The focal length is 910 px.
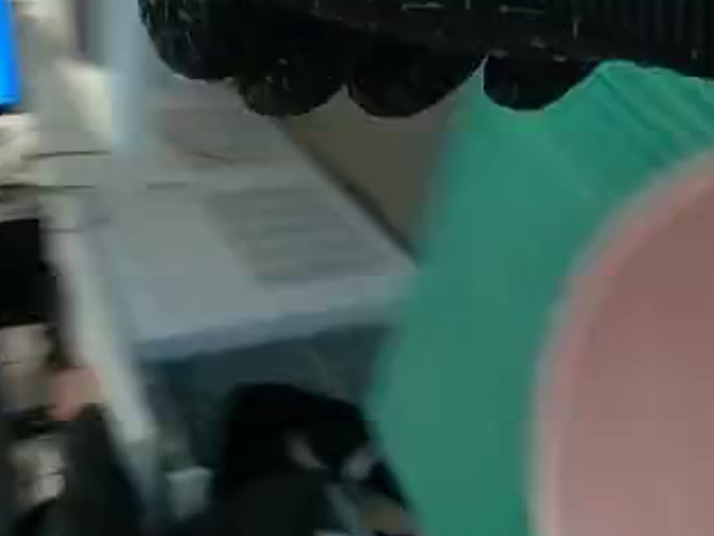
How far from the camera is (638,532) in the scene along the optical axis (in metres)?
0.256

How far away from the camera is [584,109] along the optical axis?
0.388 metres

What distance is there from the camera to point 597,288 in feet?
0.772

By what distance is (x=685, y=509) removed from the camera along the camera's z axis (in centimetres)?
25.1

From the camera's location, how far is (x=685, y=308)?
236mm

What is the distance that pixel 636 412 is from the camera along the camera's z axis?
0.251 metres

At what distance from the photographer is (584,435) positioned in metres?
0.254

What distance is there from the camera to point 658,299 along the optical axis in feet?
0.773
